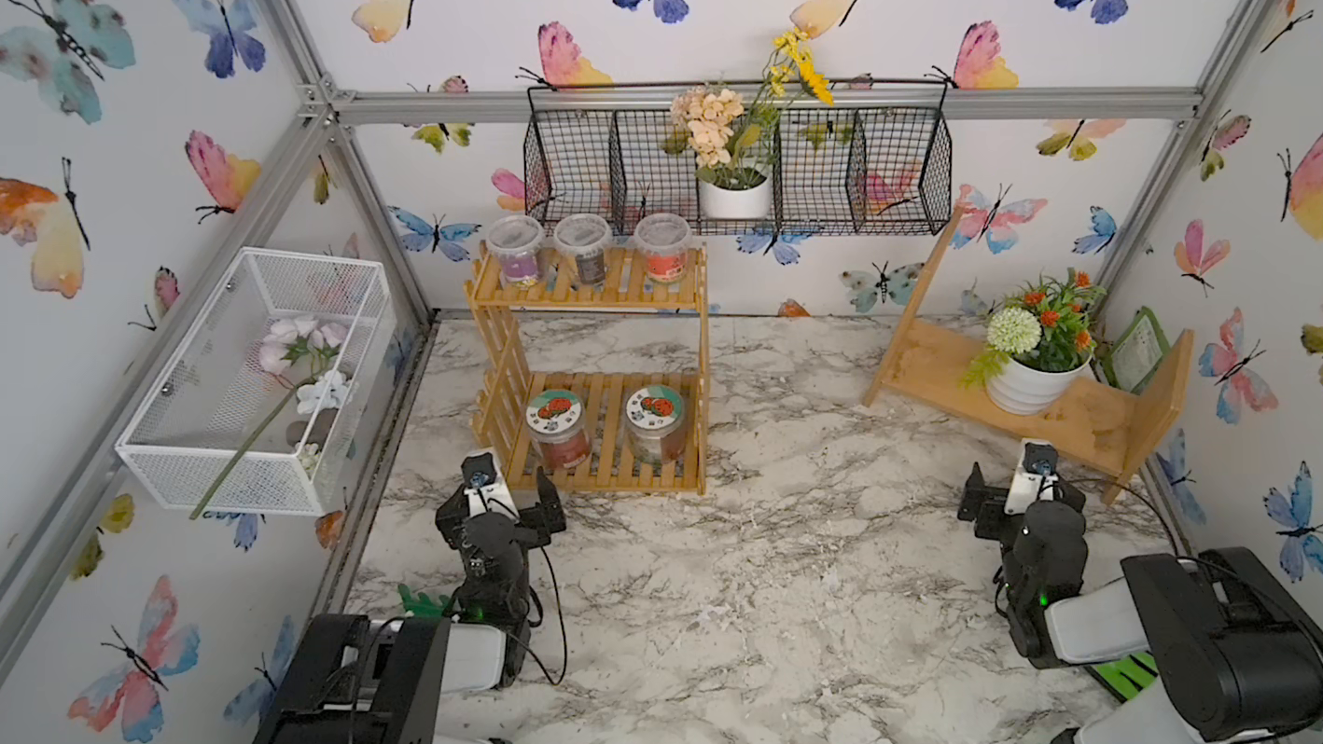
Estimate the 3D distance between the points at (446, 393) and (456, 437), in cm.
10.0
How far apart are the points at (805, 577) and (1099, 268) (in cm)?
73.9
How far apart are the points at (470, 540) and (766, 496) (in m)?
0.440
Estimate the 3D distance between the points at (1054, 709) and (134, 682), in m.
0.973
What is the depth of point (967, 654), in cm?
86.7
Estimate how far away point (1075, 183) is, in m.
1.063
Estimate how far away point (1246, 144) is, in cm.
91.8
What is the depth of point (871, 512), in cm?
99.2
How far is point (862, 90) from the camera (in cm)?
96.4
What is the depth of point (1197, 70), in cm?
93.0
